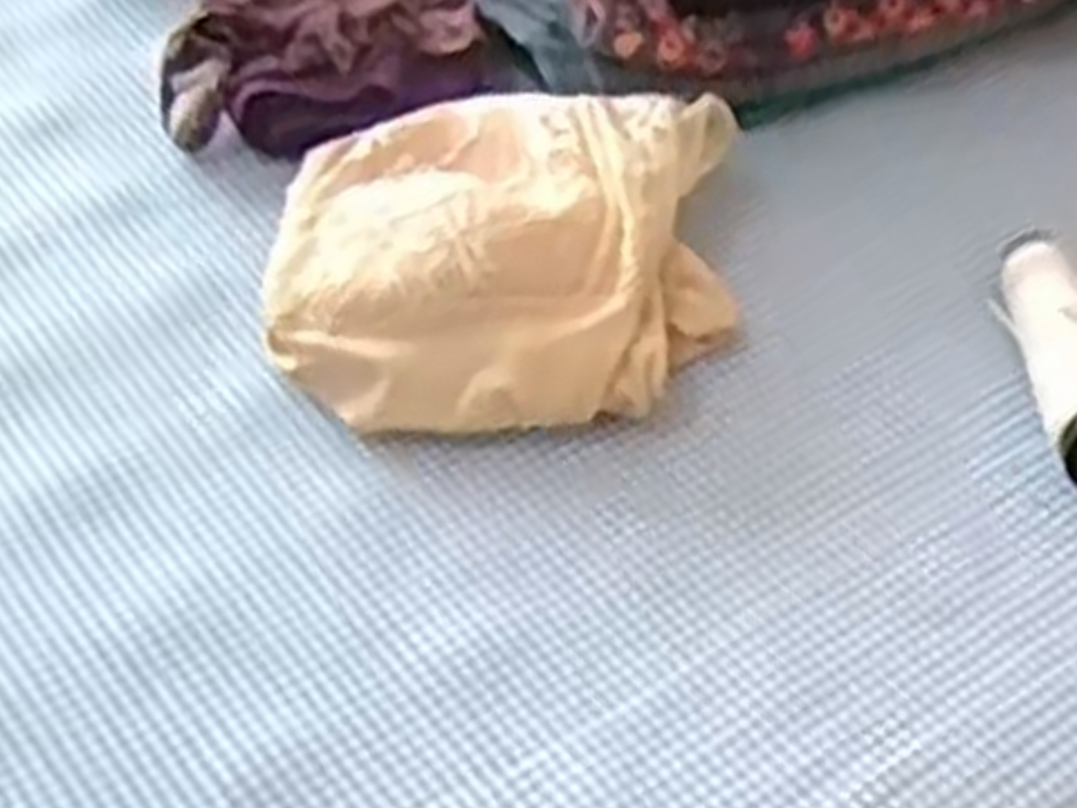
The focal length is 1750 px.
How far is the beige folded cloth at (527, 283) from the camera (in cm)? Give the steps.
Edges: (261, 303), (736, 306)
Actual span ≈ 16.6 cm
Apparent span = √((736 − 261)² + (306 − 303)²) = 475 px
Depth = focal length × actual span / apparent span = 1750 × 16.6 / 475 = 61.2 cm
